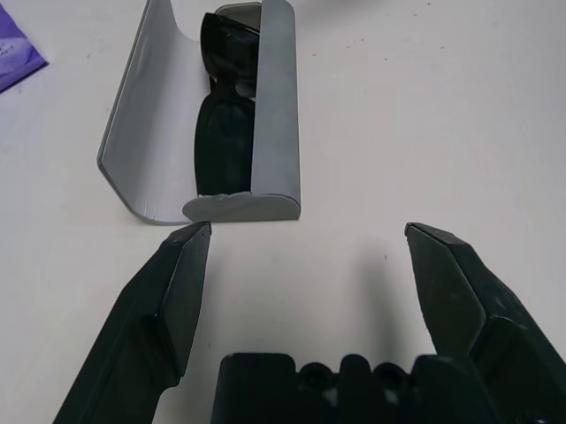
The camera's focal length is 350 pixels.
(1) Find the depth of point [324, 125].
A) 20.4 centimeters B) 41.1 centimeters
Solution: A) 20.4 centimeters
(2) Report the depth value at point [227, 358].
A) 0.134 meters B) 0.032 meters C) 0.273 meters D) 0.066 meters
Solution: D) 0.066 meters
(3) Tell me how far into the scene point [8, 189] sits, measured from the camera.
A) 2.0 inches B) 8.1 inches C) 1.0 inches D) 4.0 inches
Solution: B) 8.1 inches
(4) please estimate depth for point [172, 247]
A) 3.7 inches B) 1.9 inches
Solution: A) 3.7 inches
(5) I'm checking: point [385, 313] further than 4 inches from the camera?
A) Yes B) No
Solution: A) Yes
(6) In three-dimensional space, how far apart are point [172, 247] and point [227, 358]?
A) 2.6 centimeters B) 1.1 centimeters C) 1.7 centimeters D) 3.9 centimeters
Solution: D) 3.9 centimeters
